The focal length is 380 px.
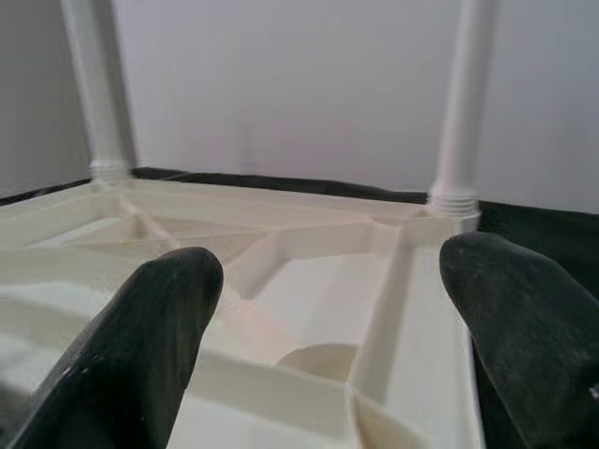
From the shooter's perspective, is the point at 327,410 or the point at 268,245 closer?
the point at 327,410

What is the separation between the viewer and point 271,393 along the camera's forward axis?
0.177 m

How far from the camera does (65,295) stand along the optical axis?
29.1 centimetres

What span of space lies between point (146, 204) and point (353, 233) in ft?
0.878

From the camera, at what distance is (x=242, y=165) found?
77.5 centimetres

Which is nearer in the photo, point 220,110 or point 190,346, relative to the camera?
point 190,346

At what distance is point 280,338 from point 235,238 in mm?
163

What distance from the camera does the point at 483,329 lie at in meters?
0.082

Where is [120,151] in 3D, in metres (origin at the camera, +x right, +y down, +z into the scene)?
(-0.266, -0.099, 0.561)

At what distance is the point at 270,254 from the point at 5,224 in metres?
0.285

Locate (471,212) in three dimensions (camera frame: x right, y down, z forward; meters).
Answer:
(0.181, -0.005, 0.397)

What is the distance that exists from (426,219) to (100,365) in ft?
1.227

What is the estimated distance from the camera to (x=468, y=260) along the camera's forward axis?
8.9cm

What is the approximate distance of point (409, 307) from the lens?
0.269 m

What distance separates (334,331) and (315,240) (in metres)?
0.138

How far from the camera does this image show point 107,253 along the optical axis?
0.332 metres

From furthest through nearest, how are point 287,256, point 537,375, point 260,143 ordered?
point 260,143, point 287,256, point 537,375

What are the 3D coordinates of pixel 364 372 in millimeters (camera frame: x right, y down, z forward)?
(34, 82, 198)

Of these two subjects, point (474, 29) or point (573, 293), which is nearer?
point (573, 293)

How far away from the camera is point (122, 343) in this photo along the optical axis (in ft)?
0.198

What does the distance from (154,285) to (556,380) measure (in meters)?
0.072

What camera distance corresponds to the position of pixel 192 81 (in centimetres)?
78.9

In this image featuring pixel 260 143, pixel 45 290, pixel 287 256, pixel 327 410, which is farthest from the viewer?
pixel 260 143
